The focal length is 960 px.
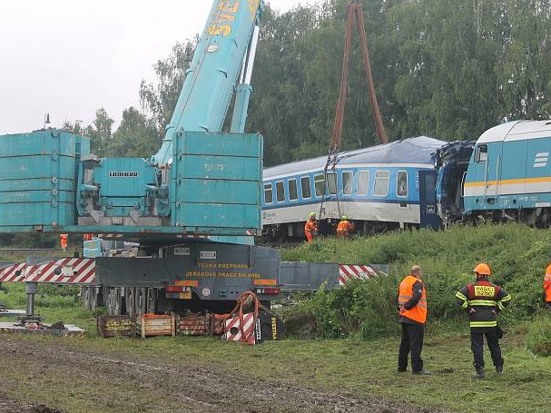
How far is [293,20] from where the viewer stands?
60.6 meters

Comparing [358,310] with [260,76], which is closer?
[358,310]

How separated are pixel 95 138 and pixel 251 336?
62818 millimetres

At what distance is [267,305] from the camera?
59.9ft

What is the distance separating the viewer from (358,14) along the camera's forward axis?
38.1 meters

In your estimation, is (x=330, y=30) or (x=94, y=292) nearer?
(x=94, y=292)

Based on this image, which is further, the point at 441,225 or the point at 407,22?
the point at 407,22

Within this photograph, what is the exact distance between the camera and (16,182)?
54.4 feet

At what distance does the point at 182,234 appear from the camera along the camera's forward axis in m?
16.5

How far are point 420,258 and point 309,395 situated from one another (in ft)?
41.2

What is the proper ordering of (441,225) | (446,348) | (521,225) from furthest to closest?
(441,225), (521,225), (446,348)

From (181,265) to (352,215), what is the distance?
14.5 m

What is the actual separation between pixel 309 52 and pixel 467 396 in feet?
160

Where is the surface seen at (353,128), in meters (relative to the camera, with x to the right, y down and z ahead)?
(4.36, -4.36, 53.36)

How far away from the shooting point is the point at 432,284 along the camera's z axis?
693 inches

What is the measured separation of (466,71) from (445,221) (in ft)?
60.1

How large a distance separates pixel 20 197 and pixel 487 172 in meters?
13.9

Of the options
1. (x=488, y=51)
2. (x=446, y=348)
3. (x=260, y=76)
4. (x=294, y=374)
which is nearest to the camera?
(x=294, y=374)

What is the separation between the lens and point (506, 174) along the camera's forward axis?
2546cm

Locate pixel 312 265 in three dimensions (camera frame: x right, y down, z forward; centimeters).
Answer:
(72, 115, 1862)

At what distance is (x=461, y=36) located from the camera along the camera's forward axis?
46301mm

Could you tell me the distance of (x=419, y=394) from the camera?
421 inches

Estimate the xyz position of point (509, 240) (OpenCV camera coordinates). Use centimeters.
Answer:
(532, 78, 2171)
